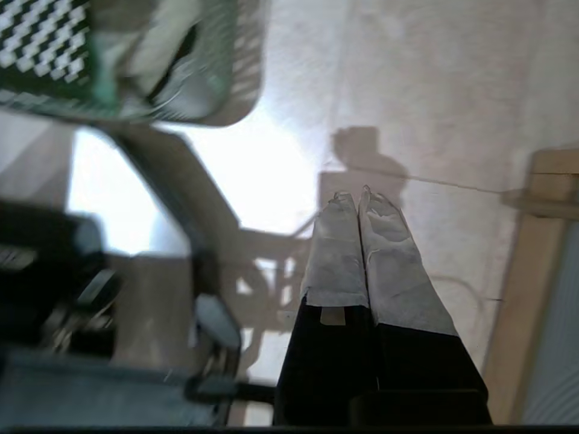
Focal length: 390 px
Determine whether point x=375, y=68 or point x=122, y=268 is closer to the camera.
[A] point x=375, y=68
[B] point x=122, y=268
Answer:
B
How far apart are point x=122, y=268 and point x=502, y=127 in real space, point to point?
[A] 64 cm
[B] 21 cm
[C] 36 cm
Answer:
A
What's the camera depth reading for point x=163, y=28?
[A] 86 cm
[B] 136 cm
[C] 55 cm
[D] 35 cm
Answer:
C
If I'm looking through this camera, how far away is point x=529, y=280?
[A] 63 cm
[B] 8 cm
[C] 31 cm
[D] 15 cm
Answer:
A
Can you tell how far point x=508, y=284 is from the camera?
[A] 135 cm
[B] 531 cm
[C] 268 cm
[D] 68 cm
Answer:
D
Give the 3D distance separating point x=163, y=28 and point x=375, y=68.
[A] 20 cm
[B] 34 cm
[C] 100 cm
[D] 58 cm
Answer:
B
